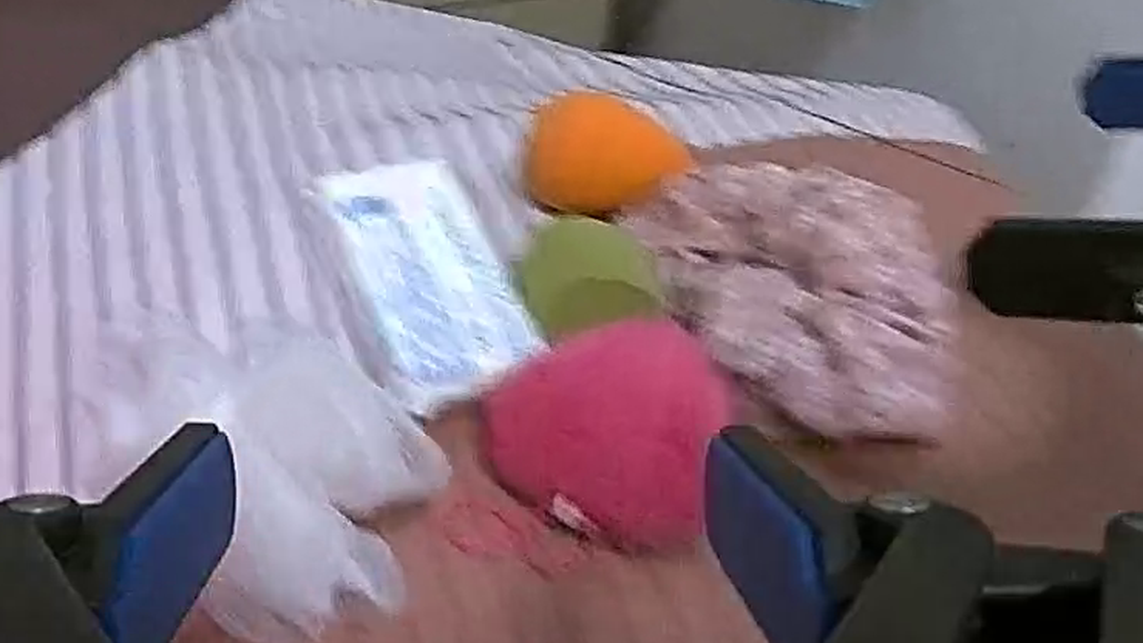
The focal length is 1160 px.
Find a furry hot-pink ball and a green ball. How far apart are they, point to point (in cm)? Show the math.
Furry hot-pink ball: pixel (604, 432), depth ≈ 26.6 cm
Green ball: pixel (589, 269), depth ≈ 30.6 cm
Offset across the image ≈ 3.5 cm
Depth offset = 30.6 - 26.6 = 4.0 cm
Straight-line distance = √(offset across the image² + depth offset²) = √(3.5² + 4.0²) = 5.3 cm
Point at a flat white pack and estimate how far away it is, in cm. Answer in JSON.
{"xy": [427, 285], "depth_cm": 31.1}
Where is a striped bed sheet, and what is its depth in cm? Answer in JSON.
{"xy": [172, 169], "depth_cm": 37.0}
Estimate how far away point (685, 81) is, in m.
0.500
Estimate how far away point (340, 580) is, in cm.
23.9
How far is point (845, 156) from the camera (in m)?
0.432
